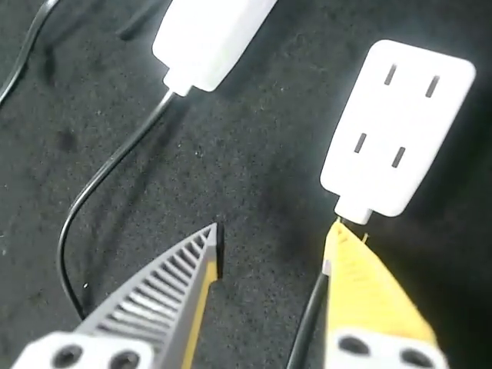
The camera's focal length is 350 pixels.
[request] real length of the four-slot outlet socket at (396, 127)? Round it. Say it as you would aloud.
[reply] Two inches.
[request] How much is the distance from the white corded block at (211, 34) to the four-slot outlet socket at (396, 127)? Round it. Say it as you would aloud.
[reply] Three inches.
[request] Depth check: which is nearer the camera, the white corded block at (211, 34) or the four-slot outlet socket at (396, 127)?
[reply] The four-slot outlet socket.
